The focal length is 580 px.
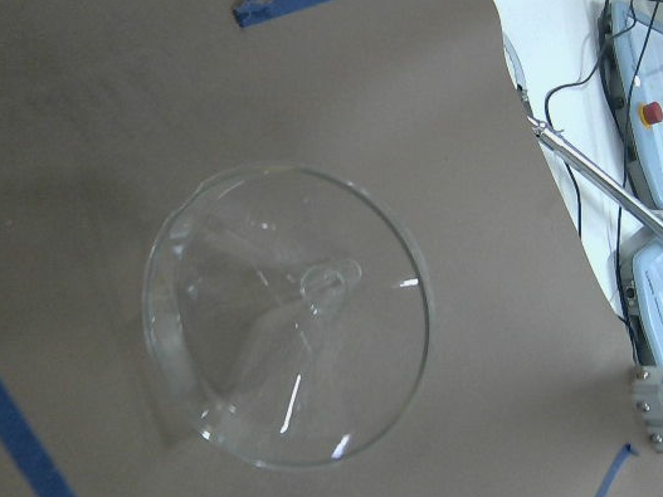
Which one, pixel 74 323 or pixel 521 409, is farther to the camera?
pixel 521 409

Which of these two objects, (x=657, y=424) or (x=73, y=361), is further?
(x=657, y=424)

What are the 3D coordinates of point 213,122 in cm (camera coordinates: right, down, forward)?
(-5.6, -6.0, 28.1)

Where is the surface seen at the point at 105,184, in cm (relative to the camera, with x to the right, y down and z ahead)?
(-9.3, -2.6, 24.2)

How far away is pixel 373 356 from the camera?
1.035 feet

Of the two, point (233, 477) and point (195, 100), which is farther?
point (195, 100)

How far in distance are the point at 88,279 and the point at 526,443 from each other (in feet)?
0.98

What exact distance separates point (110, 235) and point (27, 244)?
3.1 centimetres

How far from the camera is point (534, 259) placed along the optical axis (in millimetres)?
431

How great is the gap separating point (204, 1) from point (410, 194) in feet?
0.52

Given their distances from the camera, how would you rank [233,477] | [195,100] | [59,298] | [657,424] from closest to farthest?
1. [59,298]
2. [233,477]
3. [195,100]
4. [657,424]

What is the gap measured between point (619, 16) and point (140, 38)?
76.2 cm

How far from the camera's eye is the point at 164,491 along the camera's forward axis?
23.3cm

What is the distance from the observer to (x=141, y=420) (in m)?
0.23

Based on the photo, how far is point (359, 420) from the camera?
30.2cm

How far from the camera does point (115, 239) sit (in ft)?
0.79

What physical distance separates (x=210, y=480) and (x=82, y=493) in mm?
52

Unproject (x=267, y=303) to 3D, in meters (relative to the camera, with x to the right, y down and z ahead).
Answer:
(-0.031, 0.027, 0.280)

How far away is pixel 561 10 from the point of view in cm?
76.3

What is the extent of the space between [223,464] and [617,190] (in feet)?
2.01

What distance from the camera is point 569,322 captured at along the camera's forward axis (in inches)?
17.60

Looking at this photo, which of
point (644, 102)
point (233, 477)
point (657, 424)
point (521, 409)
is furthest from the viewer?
point (644, 102)

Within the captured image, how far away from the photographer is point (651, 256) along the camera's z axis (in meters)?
0.74
